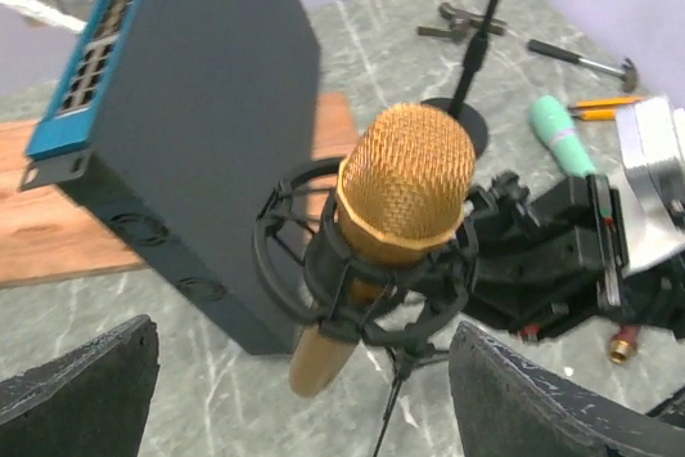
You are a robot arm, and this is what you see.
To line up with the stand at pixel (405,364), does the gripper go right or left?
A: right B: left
A: right
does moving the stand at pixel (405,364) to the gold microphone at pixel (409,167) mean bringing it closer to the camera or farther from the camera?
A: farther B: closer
B: closer
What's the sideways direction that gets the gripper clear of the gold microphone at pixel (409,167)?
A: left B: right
A: left
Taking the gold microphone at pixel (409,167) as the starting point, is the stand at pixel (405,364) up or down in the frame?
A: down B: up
A: down
